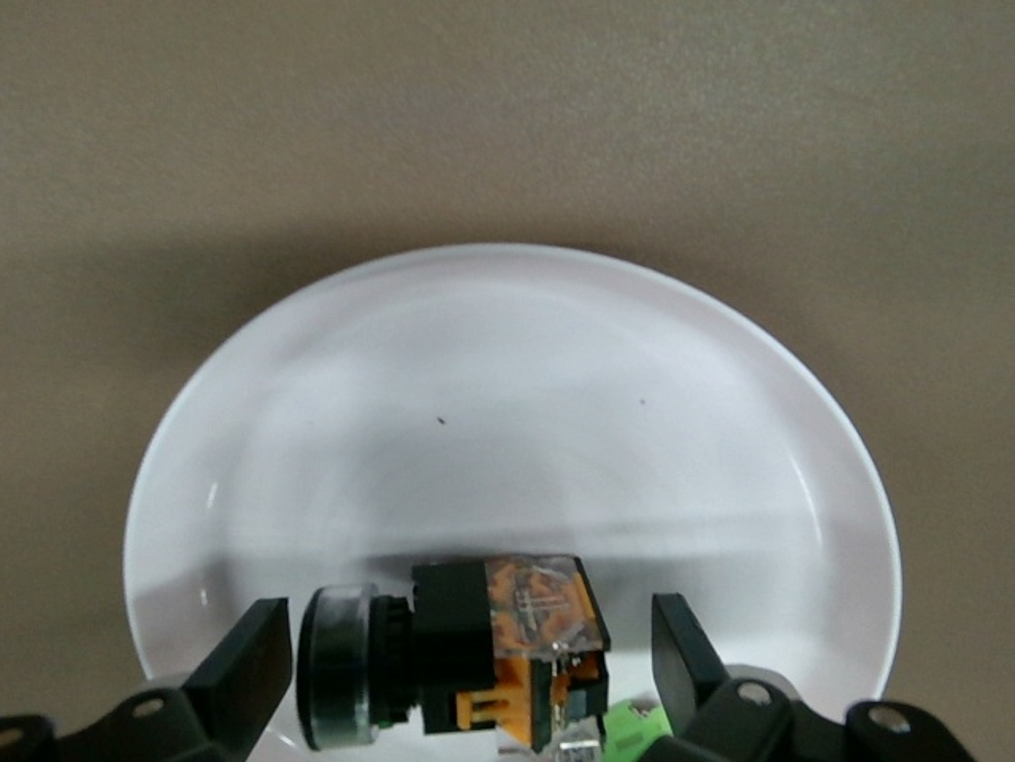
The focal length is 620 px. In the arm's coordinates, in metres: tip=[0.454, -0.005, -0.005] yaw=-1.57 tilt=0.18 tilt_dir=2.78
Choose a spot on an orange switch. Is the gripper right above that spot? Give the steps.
Orange switch: at (476, 643)
Going straight down, the gripper lands at: (470, 607)
Gap right in the image ~ 0.005 m
Gap up in the image ~ 0.012 m, after correcting for the viewing angle (in raw pixels, the point is below the landing spot)
Image right, in the arm's axes = (cos(yaw), sin(yaw)) = (cos(-1.57), sin(-1.57)) = (0.001, -1.000)
Image up, in the arm's axes = (-sin(yaw), cos(yaw)) = (1.000, 0.001)
Move = gap right * image right + gap up * image up = 0.005 * (0.001, -1.000) + 0.012 * (1.000, 0.001) = (0.012, -0.005) m
New position = tip + move = (0.454, -0.005) + (0.012, -0.005) = (0.466, -0.010) m
Length of the move = sqrt(0.012**2 + (-0.005)**2) = 0.013 m
Lined up (within 0.02 m)? 0.013 < 0.02, so yes
